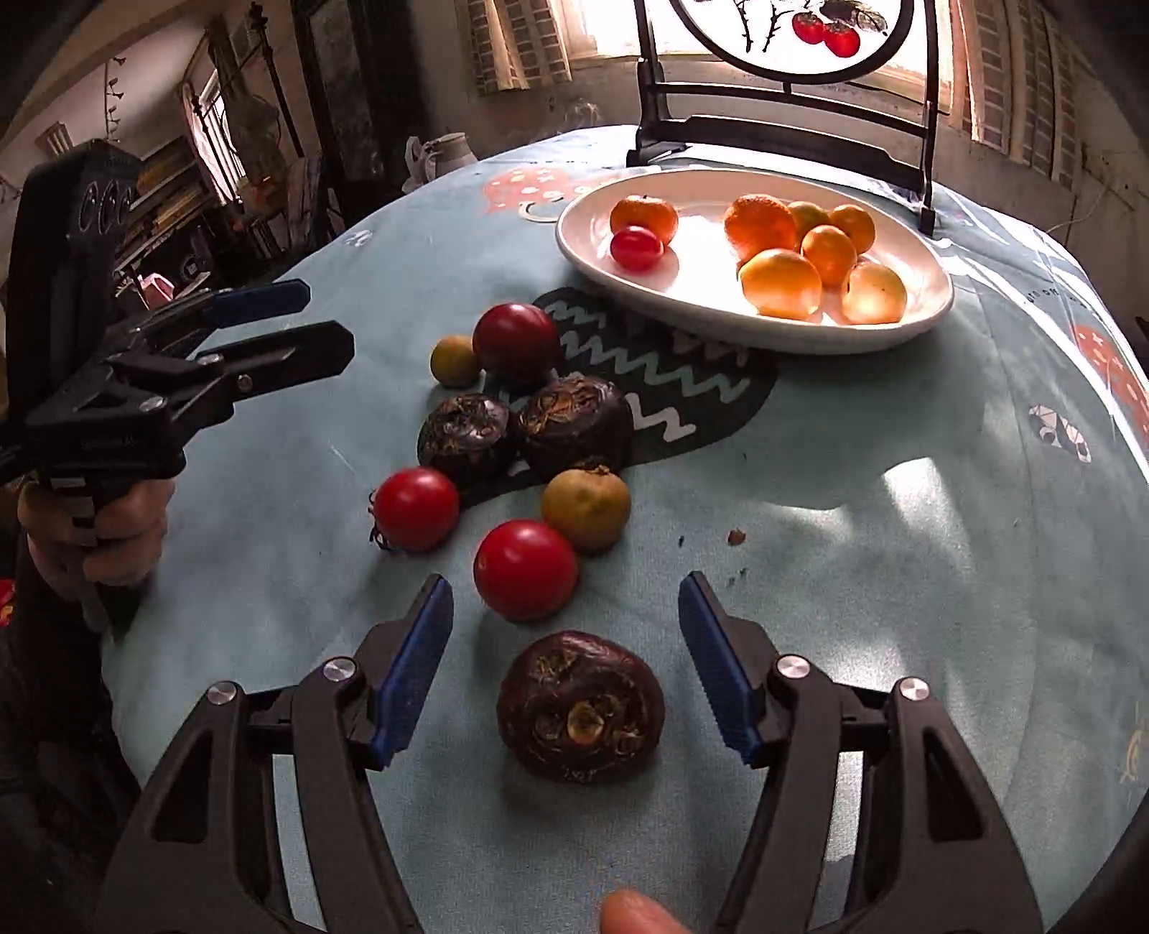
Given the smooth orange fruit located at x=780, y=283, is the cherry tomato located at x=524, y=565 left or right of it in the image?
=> left
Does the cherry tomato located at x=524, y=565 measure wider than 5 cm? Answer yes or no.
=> no
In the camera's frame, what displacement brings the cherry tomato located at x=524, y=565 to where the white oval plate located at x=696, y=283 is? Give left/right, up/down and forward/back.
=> right: 8.5 cm, up: 13.3 cm, forward: 11.0 cm
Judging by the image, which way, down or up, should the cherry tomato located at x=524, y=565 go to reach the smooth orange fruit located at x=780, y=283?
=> up
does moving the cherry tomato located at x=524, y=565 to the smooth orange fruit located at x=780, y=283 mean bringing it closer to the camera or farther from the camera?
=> farther
